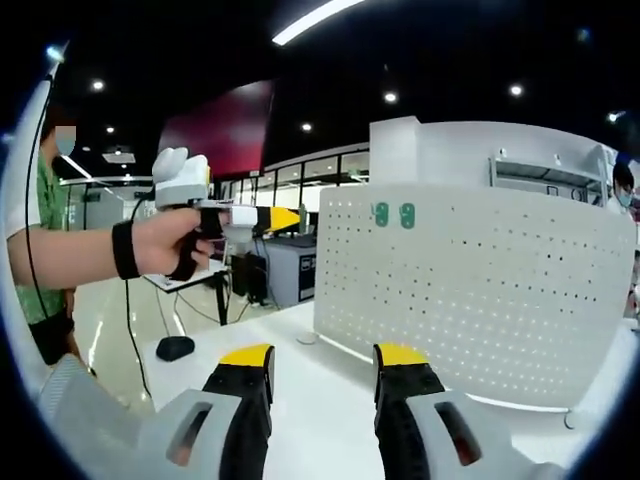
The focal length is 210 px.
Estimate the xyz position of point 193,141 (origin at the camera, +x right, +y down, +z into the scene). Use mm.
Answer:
(-481, -392, 602)

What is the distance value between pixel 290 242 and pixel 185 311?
1592mm

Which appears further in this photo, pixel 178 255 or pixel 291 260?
pixel 291 260

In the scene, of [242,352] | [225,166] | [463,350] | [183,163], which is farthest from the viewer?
[225,166]

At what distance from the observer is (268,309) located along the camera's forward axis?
2.338 m

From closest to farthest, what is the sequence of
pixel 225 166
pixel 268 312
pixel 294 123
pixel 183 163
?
1. pixel 183 163
2. pixel 225 166
3. pixel 268 312
4. pixel 294 123

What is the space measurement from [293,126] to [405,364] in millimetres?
4236

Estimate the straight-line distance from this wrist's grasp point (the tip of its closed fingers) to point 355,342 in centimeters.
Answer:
35.3

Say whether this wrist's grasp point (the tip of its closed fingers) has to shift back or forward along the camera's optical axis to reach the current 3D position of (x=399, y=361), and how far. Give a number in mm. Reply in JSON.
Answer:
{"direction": "back", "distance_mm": 47}

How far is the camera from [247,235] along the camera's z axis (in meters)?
0.243

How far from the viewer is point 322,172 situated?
429.8 cm

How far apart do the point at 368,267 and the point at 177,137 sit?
866 mm

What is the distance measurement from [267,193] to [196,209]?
5.544 meters

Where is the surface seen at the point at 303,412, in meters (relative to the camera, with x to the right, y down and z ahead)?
(-0.032, 0.266, 0.263)

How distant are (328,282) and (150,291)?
10.600 ft

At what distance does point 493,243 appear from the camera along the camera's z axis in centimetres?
24.3

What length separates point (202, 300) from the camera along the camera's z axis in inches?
93.00

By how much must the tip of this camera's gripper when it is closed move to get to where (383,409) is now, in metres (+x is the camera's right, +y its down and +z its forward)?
(0.010, 0.003, -0.071)

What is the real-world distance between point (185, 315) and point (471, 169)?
150.39 inches

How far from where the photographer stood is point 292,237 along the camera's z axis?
3.149 m

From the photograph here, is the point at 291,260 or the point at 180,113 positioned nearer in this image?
the point at 180,113

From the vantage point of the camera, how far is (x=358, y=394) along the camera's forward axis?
310mm

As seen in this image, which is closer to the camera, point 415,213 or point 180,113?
point 415,213

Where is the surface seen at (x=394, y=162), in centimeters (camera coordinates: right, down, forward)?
(93.1, -111.4, 250.9)

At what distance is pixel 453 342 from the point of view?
11.33 inches

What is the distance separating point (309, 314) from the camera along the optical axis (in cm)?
65.0

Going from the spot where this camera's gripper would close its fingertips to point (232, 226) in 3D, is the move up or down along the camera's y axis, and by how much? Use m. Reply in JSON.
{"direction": "up", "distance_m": 0.079}
